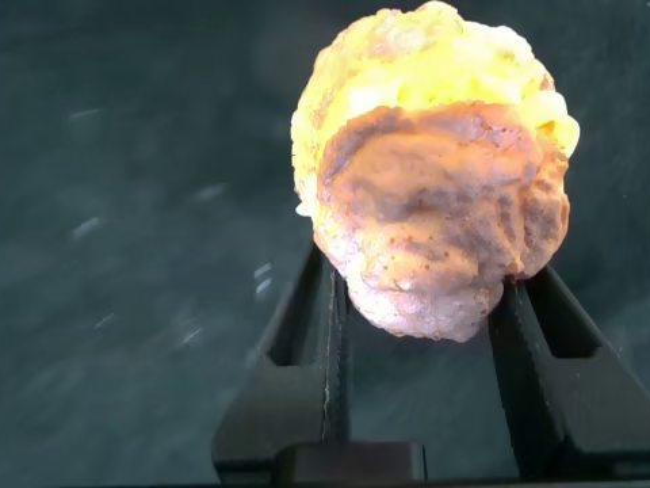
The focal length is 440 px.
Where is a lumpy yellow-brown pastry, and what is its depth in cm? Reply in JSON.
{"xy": [436, 133], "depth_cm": 7.0}
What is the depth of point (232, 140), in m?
0.135
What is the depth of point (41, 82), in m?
0.116
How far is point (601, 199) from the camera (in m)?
0.193
